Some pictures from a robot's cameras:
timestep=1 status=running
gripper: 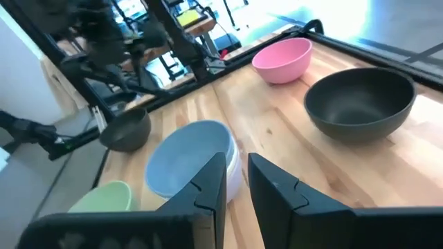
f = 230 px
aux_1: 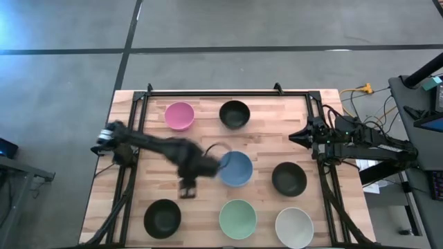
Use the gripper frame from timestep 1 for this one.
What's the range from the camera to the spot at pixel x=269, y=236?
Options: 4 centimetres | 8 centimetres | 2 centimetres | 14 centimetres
8 centimetres
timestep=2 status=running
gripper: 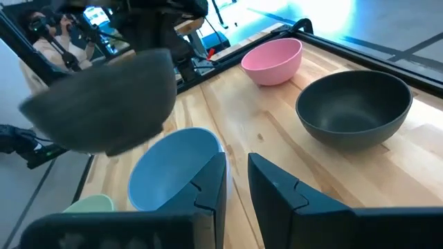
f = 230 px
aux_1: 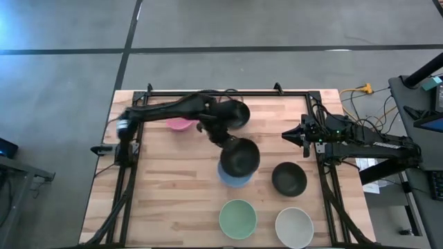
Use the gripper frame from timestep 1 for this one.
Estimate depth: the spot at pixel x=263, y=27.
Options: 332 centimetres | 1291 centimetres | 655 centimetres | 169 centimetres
332 centimetres
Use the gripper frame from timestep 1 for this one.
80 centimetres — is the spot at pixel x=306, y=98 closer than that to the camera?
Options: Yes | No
Yes
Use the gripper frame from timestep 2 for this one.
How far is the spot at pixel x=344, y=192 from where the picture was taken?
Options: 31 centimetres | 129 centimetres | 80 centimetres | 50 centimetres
31 centimetres
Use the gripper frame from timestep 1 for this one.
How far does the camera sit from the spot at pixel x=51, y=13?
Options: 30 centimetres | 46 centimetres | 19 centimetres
30 centimetres
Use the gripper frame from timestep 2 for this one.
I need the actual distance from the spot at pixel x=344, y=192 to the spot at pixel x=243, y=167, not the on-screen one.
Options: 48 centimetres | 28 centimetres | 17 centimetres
17 centimetres
